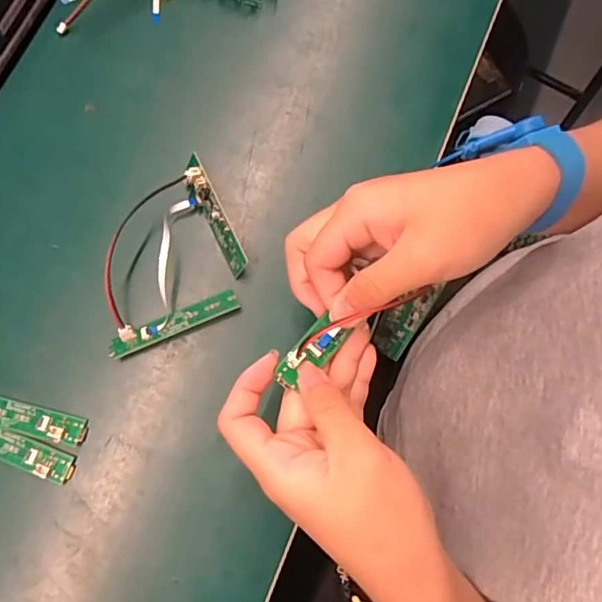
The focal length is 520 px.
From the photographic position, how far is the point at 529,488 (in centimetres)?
25.6

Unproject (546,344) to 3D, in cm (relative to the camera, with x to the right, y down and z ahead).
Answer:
(12.1, 2.2, 26.7)

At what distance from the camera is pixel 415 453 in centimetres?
35.2

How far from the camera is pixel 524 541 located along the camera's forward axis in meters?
0.244

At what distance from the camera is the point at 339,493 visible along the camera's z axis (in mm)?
221

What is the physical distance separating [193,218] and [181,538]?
0.201m

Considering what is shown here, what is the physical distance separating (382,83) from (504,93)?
0.389m

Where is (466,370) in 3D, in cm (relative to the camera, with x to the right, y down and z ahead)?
(9.9, 4.2, 32.0)

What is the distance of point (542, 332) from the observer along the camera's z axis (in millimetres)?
270

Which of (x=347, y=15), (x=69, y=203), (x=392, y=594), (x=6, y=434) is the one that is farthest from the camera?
(x=347, y=15)

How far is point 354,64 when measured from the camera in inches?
14.63

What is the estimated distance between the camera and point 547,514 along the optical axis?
0.775 feet

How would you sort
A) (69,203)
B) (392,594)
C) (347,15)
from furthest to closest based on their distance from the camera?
(347,15)
(69,203)
(392,594)

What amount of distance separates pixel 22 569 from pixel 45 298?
161 millimetres

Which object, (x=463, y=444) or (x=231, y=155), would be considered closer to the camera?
(x=463, y=444)

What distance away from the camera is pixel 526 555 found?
0.781 ft

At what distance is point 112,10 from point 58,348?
0.816 ft

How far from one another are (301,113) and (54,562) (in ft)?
1.067

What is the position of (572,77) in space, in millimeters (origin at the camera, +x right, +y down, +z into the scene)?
(681, -566, 1359)

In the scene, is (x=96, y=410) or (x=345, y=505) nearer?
(x=345, y=505)

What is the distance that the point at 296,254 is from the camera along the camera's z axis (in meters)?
0.275

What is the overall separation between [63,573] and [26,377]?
0.116 metres
